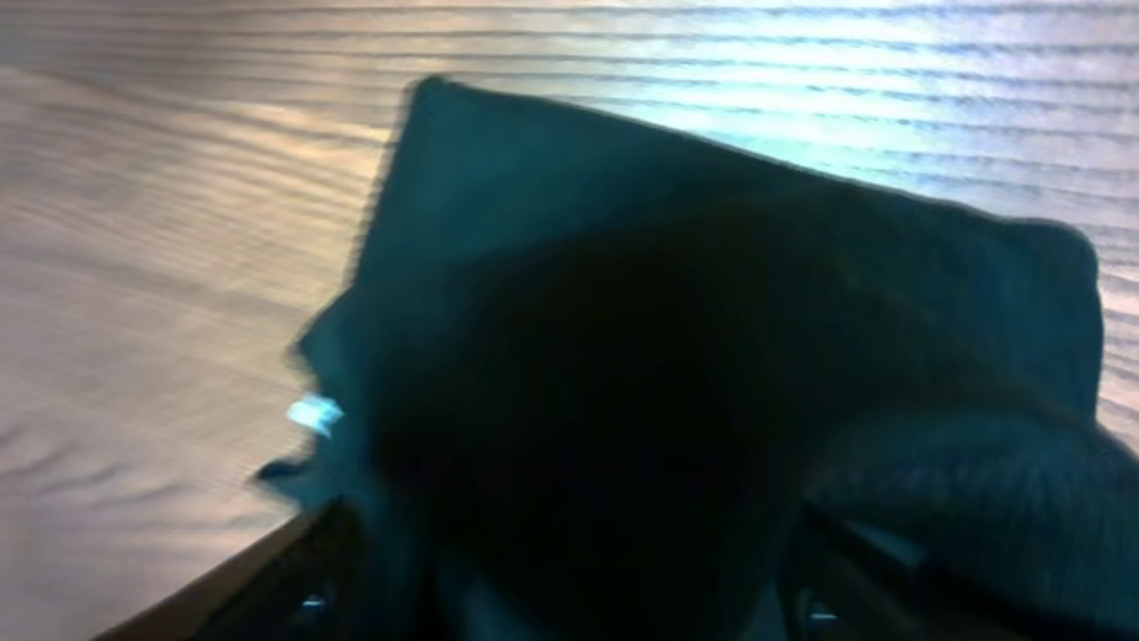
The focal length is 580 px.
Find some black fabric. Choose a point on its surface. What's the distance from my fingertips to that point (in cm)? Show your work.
Where the fingertips would meet: at (563, 530), depth ~ 9.5 cm
Black fabric: at (662, 335), depth ~ 18.7 cm
Forward = object depth - fingertip depth = 18.7 - 9.5 = 9.2 cm
Right of the fingertips ~ 3.2 cm
Down from the fingertips ~ -2.9 cm
Total distance = sqrt(forward**2 + right**2 + down**2) = sqrt(9.2**2 + 3.2**2 + (-2.9)**2) = 10.2 cm
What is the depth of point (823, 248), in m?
0.179
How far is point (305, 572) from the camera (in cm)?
7.6
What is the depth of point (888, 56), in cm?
17.2
